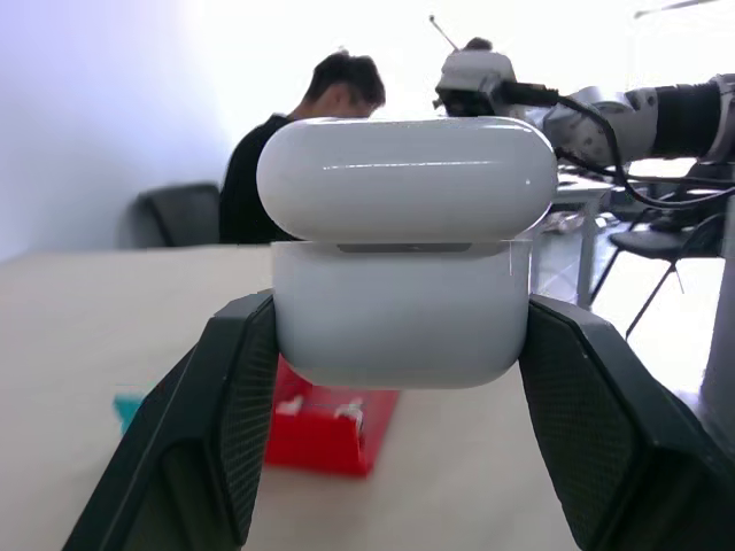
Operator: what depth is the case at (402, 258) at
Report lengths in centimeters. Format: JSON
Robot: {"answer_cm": 9}
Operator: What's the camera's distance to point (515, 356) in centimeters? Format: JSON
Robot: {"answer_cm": 9}
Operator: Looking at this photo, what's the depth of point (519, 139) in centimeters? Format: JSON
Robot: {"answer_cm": 8}
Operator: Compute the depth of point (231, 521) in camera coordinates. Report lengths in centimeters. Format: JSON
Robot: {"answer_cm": 7}
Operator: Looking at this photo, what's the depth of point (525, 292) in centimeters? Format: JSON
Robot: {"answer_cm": 9}
